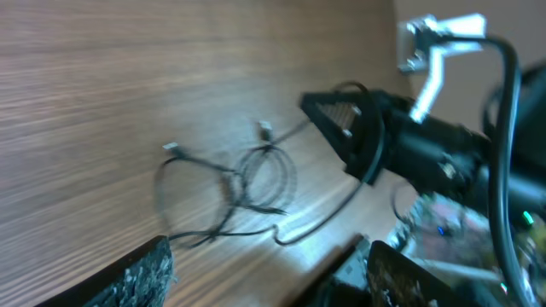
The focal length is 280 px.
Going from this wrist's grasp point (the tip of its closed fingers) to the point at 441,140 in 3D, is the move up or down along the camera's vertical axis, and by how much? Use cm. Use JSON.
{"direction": "up", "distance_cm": 4.4}

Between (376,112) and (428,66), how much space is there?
0.048 meters

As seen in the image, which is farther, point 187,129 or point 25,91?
point 187,129

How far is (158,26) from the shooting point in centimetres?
31.4

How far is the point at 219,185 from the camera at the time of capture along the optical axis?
354 millimetres

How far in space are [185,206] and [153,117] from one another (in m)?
0.108

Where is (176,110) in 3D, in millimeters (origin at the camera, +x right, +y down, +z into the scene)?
(-114, -51, 322)

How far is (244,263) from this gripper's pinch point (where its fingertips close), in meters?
0.301

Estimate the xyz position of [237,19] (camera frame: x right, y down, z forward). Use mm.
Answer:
(-50, -189, 386)

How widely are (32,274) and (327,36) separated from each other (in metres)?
0.526

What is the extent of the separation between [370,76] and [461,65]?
252 mm

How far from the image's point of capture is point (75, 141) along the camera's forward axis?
0.258 meters

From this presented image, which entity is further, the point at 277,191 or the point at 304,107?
the point at 277,191

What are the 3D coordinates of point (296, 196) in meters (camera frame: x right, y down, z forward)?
(0.036, 0.067, 0.442)

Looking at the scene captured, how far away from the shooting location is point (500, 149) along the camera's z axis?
0.160 meters

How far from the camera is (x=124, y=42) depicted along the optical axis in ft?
0.953

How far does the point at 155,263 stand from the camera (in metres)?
0.088

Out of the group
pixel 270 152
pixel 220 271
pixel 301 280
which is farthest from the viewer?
pixel 301 280

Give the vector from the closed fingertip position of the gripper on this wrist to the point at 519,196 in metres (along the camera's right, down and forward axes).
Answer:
(0.164, -0.006, 0.087)

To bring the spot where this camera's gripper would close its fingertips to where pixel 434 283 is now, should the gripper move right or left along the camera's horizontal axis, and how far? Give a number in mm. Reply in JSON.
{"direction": "right", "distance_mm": 38}

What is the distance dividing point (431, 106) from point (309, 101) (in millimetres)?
619

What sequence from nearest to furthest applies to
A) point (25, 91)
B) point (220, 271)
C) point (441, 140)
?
point (441, 140) → point (25, 91) → point (220, 271)

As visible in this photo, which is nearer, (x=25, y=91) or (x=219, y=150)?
(x=25, y=91)

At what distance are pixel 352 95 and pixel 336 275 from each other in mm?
334

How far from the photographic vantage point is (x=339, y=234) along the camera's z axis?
19.94 inches

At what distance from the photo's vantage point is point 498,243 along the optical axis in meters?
0.160

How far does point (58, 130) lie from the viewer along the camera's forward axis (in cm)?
25.0
